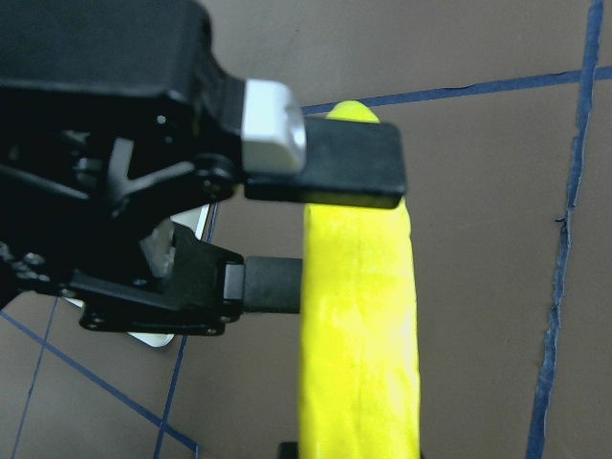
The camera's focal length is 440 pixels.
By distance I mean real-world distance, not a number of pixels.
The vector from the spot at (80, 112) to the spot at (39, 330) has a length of 91 cm.
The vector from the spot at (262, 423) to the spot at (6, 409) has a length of 68 cm.
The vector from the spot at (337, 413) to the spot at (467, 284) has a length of 26 cm.
